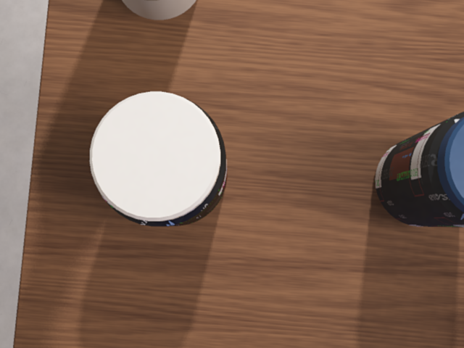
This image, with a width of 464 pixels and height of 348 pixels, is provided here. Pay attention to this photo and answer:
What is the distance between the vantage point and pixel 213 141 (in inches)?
12.59

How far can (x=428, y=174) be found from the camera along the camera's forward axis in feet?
1.061

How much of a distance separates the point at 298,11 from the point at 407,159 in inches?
6.83

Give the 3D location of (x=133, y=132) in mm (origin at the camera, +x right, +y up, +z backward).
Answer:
(-59, 25, -320)

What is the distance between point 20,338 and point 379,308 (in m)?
0.294

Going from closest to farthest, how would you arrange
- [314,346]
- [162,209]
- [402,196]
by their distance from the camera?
[162,209] < [402,196] < [314,346]

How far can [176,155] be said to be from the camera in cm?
31.9

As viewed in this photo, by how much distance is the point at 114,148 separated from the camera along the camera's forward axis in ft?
1.047

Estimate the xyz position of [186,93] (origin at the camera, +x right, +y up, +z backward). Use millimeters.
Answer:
(-39, 68, -454)

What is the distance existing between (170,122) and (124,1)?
0.601 ft

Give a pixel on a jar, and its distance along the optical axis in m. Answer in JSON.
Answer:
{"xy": [159, 160], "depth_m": 0.319}

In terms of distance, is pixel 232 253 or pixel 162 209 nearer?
pixel 162 209

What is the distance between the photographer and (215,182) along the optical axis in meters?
0.334

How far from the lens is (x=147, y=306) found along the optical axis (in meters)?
0.437

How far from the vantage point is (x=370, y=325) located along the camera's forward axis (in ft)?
1.431

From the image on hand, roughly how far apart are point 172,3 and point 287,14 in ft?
0.327

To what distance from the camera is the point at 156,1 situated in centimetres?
42.2

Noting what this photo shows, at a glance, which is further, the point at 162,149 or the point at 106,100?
the point at 106,100
